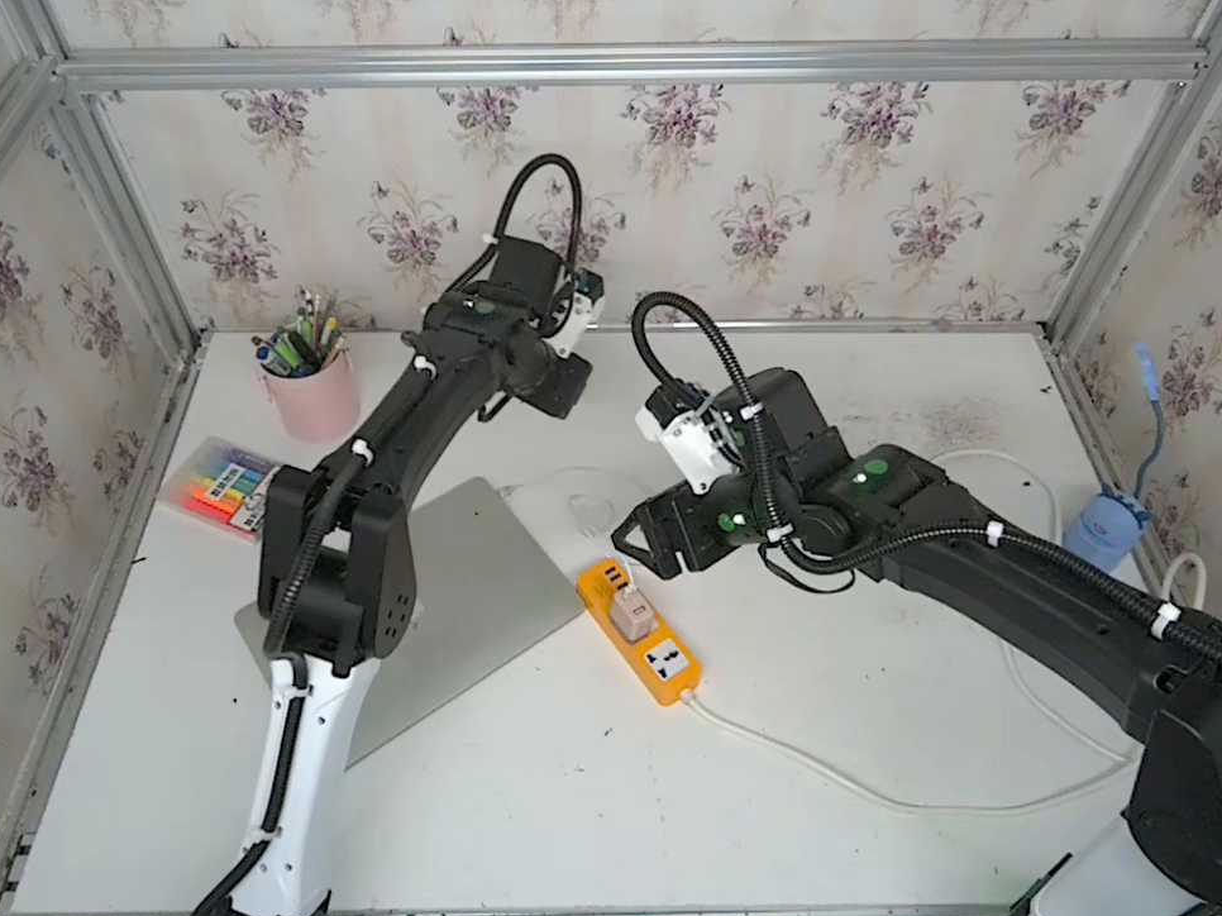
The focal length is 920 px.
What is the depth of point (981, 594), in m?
0.536
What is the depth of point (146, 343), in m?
1.178
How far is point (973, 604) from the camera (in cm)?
54.6
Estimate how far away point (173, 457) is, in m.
1.085
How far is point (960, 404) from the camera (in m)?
1.150
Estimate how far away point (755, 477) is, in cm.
70.2
